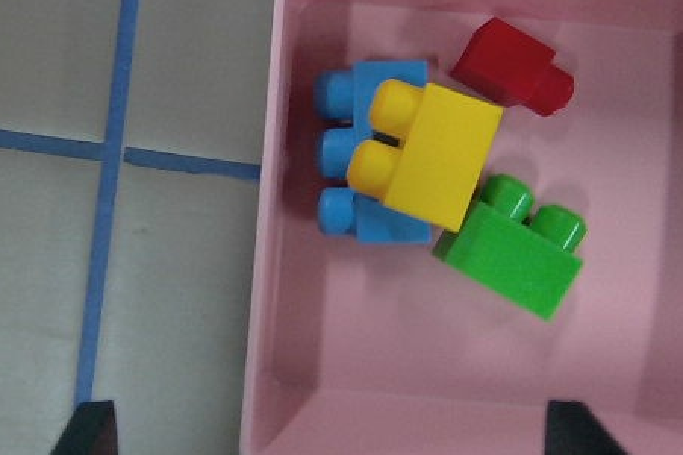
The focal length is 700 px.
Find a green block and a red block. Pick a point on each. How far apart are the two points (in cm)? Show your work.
Green block: pixel (521, 255), depth ~ 35.7 cm
Red block: pixel (505, 64), depth ~ 36.3 cm
Difference in the image plane ~ 9.8 cm
Depth difference = 36.3 - 35.7 = 0.6 cm
Straight-line distance = sqrt(difference in the image plane**2 + depth difference**2) = sqrt(9.8**2 + 0.6**2) = 9.8 cm
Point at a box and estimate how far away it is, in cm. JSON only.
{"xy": [400, 379], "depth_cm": 39.5}
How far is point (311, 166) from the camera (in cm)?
39.4
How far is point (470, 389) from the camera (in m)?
0.395
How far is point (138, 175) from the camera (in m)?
0.397
